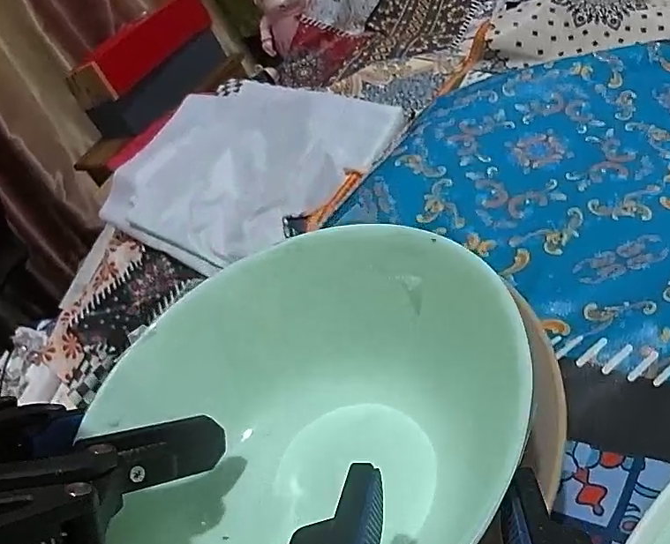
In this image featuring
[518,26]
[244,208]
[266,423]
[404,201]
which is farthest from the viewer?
[244,208]

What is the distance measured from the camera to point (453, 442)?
14.4 centimetres

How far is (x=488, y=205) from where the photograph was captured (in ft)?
0.868

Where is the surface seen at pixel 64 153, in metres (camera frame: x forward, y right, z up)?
(1.423, -0.788, 0.360)

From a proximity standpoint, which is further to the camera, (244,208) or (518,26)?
(244,208)

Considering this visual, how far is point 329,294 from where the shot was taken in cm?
18.3

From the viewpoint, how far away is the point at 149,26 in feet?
3.002

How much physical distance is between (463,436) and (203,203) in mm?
609

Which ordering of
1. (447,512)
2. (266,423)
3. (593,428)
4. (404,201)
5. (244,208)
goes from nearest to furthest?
(447,512), (593,428), (266,423), (404,201), (244,208)

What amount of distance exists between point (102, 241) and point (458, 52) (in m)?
0.632

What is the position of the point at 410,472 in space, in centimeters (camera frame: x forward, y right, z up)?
(15.1, 2.1, -5.8)

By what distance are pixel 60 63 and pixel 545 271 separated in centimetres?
158.0

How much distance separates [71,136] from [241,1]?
624 mm

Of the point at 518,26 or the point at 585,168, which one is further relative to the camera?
the point at 518,26

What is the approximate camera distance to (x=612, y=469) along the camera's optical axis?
0.498 feet

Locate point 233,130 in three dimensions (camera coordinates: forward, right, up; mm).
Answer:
(736, -144, 198)

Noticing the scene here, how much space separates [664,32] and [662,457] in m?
0.477

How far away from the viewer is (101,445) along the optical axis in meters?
0.140

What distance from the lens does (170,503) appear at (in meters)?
0.166

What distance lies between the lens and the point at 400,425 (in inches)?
6.47

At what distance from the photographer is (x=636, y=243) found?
21.3 cm

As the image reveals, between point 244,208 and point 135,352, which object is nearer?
point 135,352

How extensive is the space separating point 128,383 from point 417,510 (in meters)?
0.107
